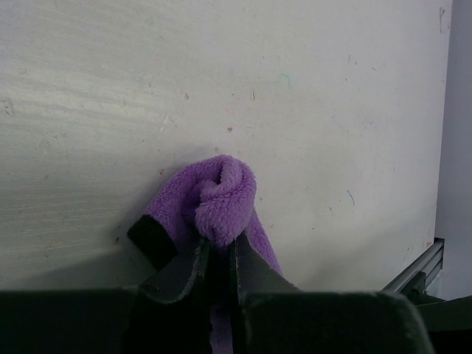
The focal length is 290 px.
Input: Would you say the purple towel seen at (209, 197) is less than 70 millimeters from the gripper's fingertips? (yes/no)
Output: yes
